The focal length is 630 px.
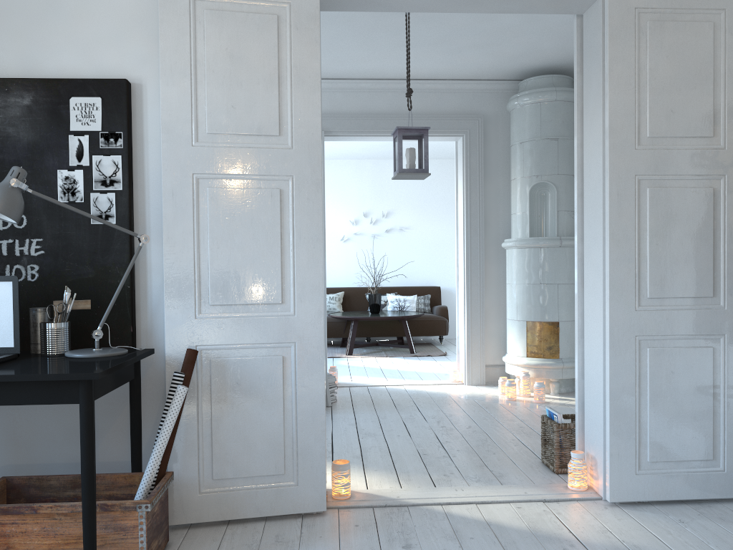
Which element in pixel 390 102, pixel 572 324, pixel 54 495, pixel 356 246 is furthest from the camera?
pixel 356 246

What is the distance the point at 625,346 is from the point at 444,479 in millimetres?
1125

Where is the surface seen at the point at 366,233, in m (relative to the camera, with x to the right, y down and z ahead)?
(0.01, -0.82, 9.86)

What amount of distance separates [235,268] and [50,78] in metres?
1.13

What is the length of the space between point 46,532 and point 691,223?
9.44 ft

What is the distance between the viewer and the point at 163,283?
2798 mm

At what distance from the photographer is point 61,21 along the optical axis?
275 centimetres

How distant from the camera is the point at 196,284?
8.70ft

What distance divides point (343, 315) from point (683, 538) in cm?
605

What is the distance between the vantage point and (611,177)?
282cm

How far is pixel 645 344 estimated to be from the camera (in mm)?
2855

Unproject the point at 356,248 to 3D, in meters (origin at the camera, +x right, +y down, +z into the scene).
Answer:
(-0.16, -0.59, 9.86)

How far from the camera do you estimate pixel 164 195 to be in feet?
8.58

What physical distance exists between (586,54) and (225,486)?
2.60 m

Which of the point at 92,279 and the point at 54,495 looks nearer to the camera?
the point at 54,495

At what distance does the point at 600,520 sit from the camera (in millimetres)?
2709

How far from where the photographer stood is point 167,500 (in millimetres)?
2502

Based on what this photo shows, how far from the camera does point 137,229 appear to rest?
2787 millimetres

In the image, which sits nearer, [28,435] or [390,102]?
[28,435]

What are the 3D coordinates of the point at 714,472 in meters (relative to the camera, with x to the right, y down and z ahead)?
(1.58, 0.84, 2.88)

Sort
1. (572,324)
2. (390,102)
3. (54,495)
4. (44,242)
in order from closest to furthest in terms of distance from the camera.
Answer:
(54,495), (44,242), (572,324), (390,102)

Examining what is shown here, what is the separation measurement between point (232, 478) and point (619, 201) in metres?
2.08
